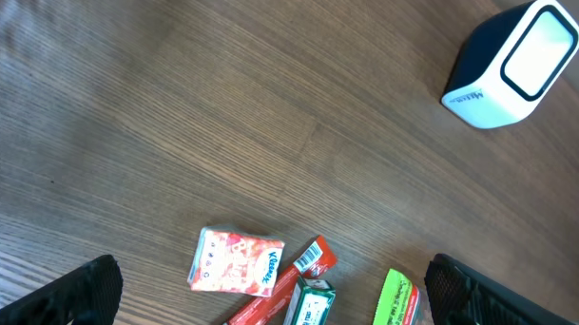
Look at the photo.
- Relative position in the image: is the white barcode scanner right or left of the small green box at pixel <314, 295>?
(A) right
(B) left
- A
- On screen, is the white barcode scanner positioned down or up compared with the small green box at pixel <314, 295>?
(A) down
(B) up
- B
